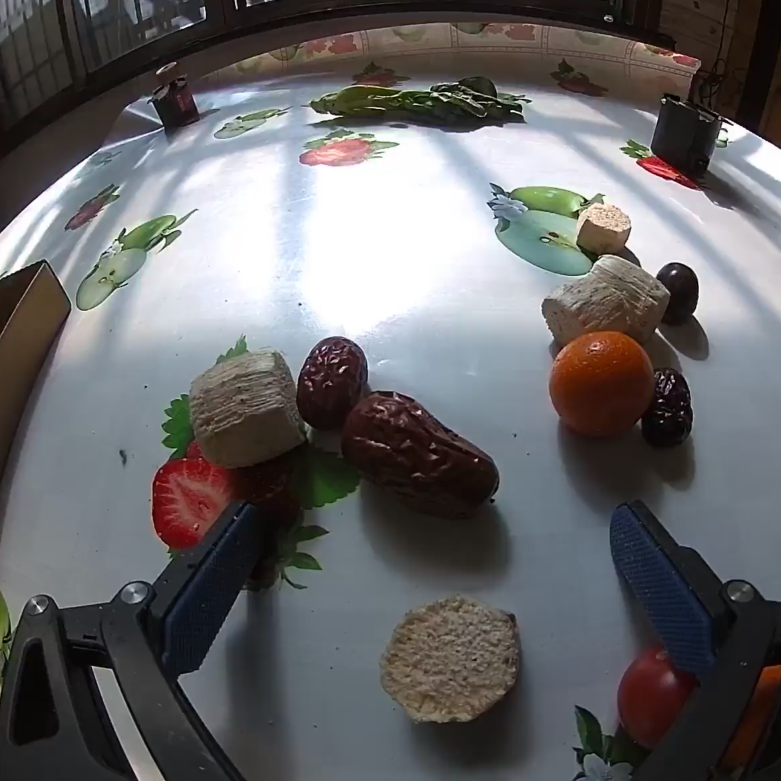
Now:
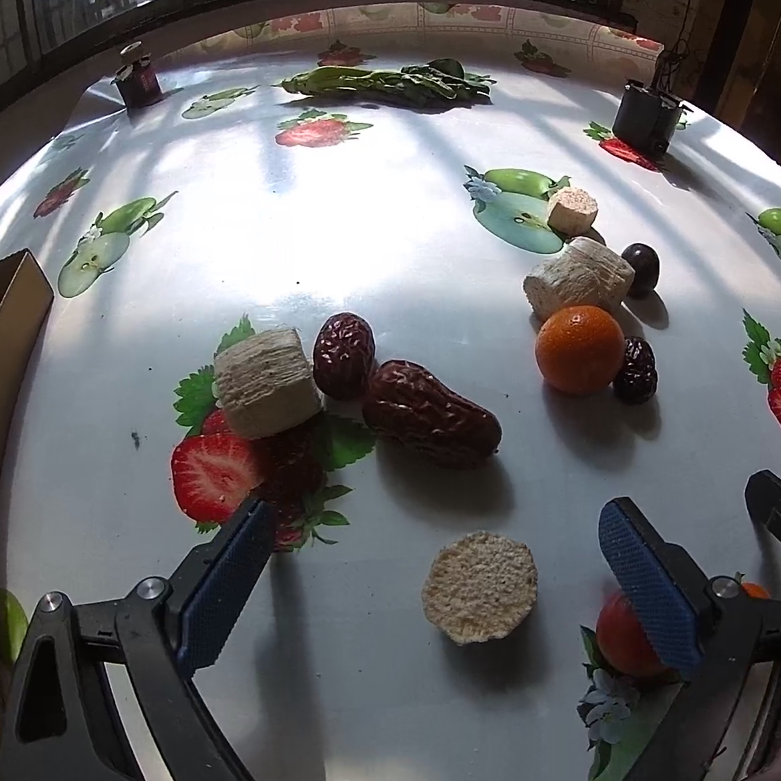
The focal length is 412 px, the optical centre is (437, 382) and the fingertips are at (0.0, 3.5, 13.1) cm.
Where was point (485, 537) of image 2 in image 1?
[459, 604]
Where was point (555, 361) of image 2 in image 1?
[569, 395]
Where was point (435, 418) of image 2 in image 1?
[416, 460]
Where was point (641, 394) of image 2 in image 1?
[673, 436]
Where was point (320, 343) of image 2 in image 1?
[305, 368]
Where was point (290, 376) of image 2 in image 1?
[262, 403]
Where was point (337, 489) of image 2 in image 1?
[313, 530]
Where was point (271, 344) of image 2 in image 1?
[246, 368]
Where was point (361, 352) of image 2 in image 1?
[347, 380]
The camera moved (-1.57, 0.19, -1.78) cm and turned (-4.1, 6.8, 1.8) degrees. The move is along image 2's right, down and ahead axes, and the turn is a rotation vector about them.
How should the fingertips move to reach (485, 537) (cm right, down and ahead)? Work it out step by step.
In image 1: (459, 604)
Lens distortion: noticeable, but triangulation still works here
Corrected for the turn = (459, 604) rotated by (4.1, -6.8, -1.8) degrees = (416, 567)
Parallax in x = 416 − 485 = -69 px
Pixels from centre = 416 − 437 = -21 px
Depth = (focal length × move right − pixels from centre × move ahead) ÷ parallax = (412 × (-1.57) − (-21) × (-1.78)) ÷ (-69) = (-646.84 − 37.38) ÷ (-69) = -684.22 ÷ (-69) = 9.9 cm
Right of the camera ≈ 1.2 cm
Down from the camera ≈ 3.9 cm
Offset = (right, down, depth) − fingertips = (1.2, 3.9, 9.9) − (0.0, 3.5, 13.1) = (1.2, 0.4, -3.2) cm
If I closed now, would that point be between the fingertips? maybe
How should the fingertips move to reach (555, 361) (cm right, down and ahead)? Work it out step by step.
In image 1: (569, 395)
Lens distortion: small
Corrected for the turn = (569, 395) rotated by (4.1, -6.8, -1.8) degrees = (517, 362)
Parallax in x = 517 − 555 = -38 px
Pixels from centre = 517 − 437 = 80 px
Depth = (focal length × move right − pixels from centre × move ahead) ÷ parallax = (412 × (-1.57) − 80 × (-1.78)) ÷ (-38) = (-646.84 − (-142.4)) ÷ (-38) = -504.44 ÷ (-38) = 13.3 cm
Right of the camera = (x − centre x) × depth ÷ focal length = (555 − 437) × 13.3 ÷ 412 = 3.8 cm
Down from the camera = (y − centre y) × depth ÷ focal length = (361 − 382) × 13.3 ÷ 412 = -0.7 cm
Offset = (right, down, depth) − fingertips = (3.8, -0.7, 13.3) − (0.0, 3.5, 13.1) = (3.8, -4.2, 0.2) cm
If I closed now, would that point be between the fingertips? no
